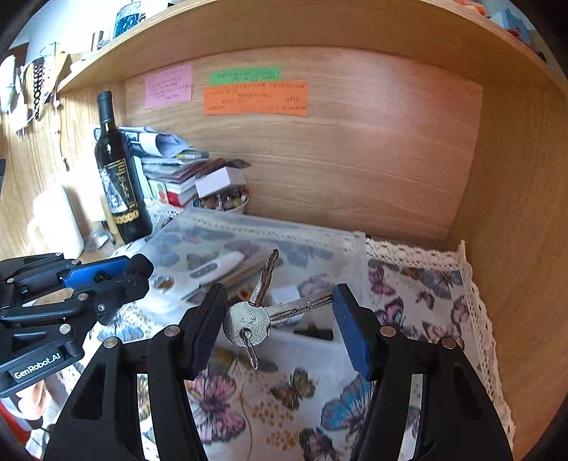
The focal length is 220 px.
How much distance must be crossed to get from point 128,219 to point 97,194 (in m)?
0.145

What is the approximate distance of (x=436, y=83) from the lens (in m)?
0.217

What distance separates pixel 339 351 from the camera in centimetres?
20.3

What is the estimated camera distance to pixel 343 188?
37.8 centimetres

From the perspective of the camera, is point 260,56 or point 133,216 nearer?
point 260,56

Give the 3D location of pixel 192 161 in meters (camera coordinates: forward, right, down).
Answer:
(0.350, -0.151, -0.130)

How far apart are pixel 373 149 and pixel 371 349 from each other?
0.342 meters

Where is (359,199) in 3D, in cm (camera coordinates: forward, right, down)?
(37.9, 14.8, -6.5)

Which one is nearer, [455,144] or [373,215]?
[455,144]

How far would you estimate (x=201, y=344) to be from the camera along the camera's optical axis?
0.072 meters

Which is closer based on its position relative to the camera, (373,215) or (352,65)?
(352,65)

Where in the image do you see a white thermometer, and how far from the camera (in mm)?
(217, 266), 282 mm

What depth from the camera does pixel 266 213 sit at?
450 millimetres

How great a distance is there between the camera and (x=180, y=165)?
13.21 inches

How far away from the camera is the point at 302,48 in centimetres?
25.6

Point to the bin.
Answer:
(355, 262)

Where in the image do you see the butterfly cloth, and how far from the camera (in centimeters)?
(426, 294), 25.7 centimeters

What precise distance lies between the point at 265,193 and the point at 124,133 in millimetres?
299

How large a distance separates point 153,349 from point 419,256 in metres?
0.373

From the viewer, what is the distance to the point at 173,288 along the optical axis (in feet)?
0.740
